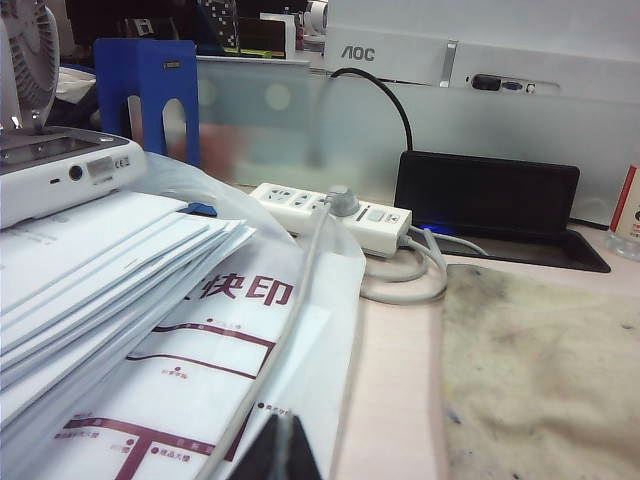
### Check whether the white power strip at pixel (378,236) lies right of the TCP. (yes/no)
Yes.

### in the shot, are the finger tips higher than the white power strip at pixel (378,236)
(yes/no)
No.

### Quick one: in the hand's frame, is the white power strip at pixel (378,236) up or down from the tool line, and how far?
Down by 153 mm.

